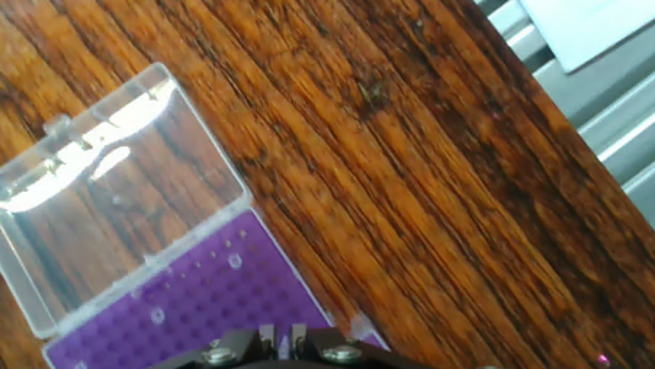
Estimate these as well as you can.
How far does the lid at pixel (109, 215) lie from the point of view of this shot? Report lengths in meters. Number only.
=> 0.354
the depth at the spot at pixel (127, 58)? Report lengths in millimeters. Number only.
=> 355
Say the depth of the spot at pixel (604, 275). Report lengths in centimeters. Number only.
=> 36.7
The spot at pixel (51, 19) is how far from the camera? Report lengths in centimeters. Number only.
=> 35.3
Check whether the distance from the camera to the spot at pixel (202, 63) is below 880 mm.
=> yes
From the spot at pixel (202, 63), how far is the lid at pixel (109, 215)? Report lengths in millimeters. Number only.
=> 98
